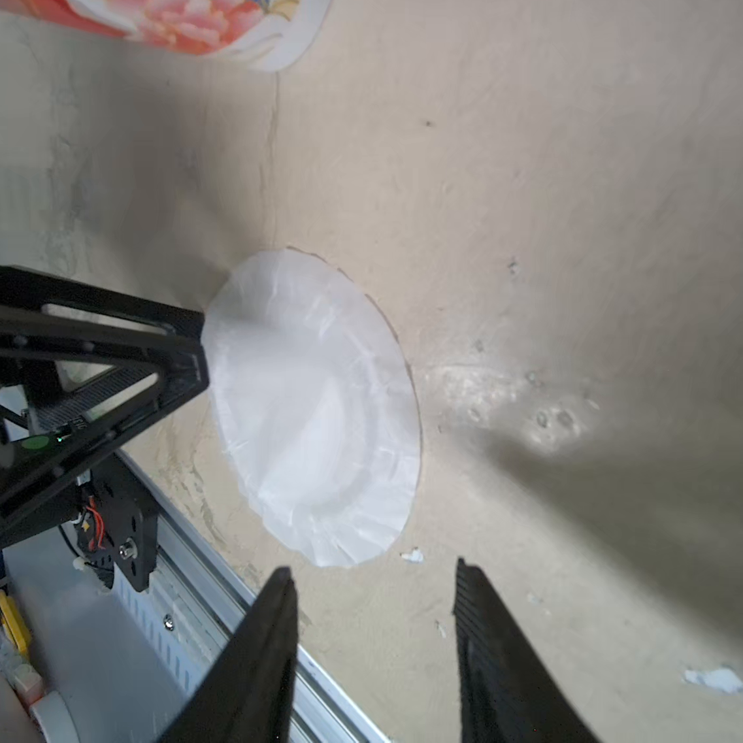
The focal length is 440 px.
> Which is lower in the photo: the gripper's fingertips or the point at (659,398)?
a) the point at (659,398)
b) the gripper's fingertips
b
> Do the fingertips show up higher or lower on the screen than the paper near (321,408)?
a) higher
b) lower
b
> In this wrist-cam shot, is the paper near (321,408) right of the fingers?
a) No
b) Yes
a
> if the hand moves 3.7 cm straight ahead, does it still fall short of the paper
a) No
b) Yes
b
